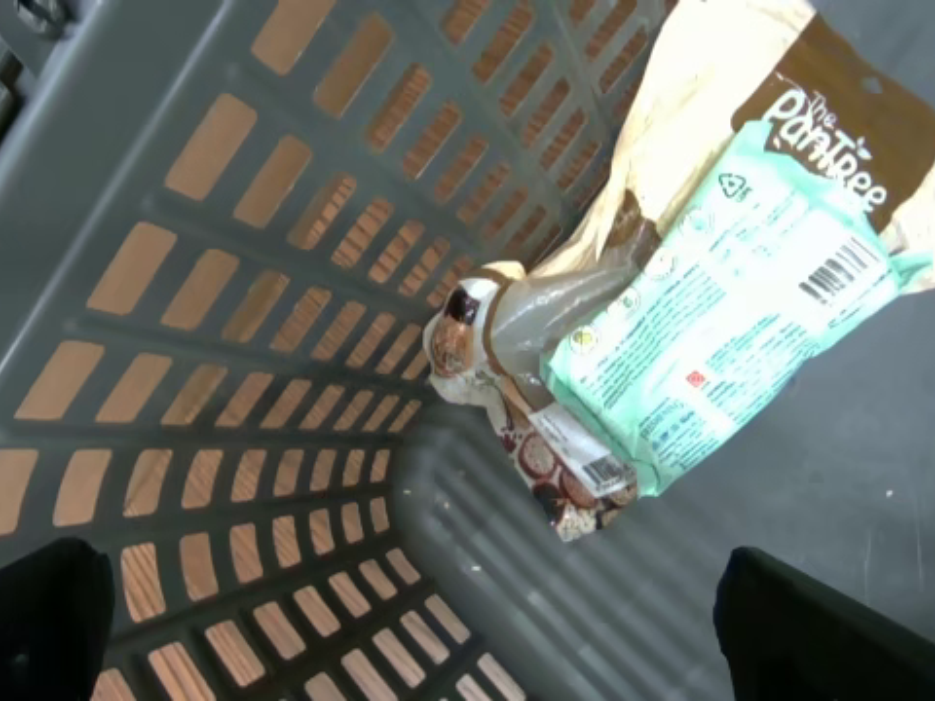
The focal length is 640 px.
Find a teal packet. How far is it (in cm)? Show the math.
Position in the image: (774, 271)
Edge pixels: (584, 423), (844, 189)
Size in pixels = √((844 − 584)² + (423 − 189)²) = 350 px
Real size ≈ 12.5 cm
Distance from the camera = focal length × real size / size in pixels = 640 × 12.5 / 350 = 22.9 cm
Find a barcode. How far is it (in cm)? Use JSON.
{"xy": [852, 261], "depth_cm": 21.5}
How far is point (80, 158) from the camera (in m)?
0.130
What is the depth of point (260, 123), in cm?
15.4
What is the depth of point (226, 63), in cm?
13.8
